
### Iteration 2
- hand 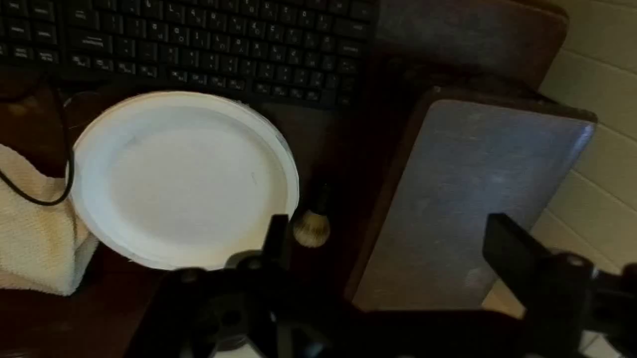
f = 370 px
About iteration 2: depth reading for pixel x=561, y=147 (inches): 17

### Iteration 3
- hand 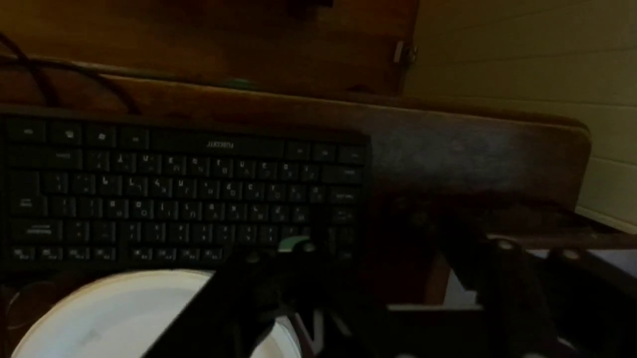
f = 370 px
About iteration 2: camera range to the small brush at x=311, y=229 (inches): 19

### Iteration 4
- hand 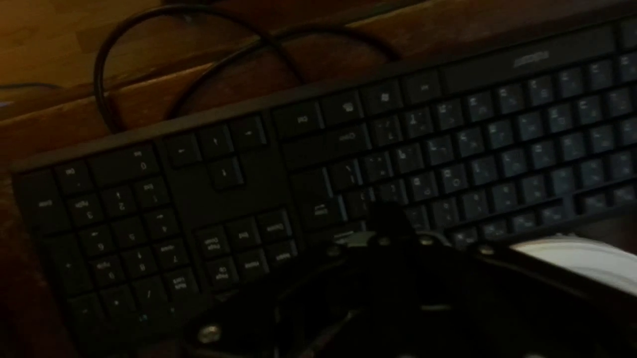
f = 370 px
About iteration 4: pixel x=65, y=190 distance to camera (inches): 8
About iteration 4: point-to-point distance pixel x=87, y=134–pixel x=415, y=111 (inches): 8
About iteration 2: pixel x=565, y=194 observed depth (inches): 25
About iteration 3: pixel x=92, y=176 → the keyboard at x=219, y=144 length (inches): 4
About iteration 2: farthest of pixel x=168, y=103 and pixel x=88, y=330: pixel x=88, y=330
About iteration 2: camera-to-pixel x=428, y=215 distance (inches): 17
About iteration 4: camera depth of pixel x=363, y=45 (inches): 9
